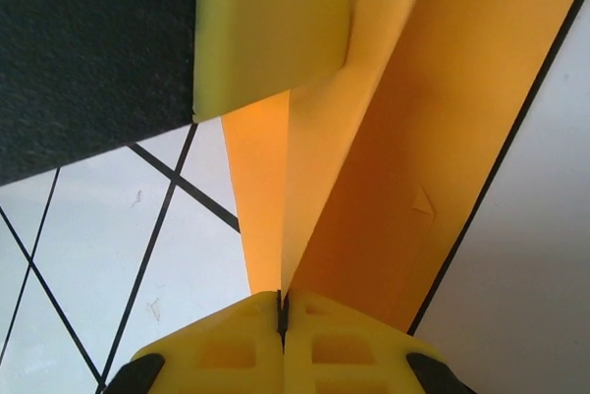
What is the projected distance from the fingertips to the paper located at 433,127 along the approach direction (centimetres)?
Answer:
Around 2.0 centimetres.
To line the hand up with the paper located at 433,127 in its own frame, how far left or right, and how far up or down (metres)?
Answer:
Right by 0.036 metres, up by 0.040 metres.
